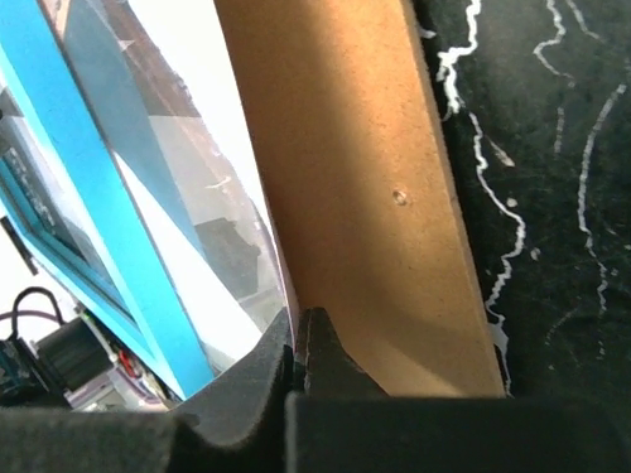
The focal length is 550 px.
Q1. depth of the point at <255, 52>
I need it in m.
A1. Looks like 0.13 m.

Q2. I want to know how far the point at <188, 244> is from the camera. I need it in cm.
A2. 23 cm or so.

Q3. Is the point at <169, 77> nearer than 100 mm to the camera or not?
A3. No

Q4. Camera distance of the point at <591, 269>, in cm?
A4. Approximately 9 cm.

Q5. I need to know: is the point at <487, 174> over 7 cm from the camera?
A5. Yes

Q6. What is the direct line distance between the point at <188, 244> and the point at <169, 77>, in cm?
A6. That's roughly 8 cm.

